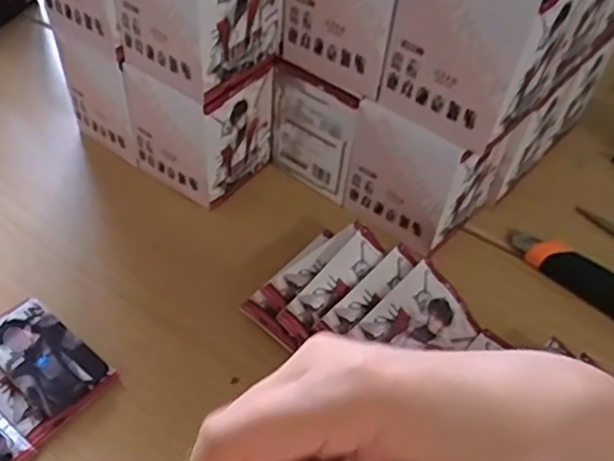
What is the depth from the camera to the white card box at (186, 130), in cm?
55.0
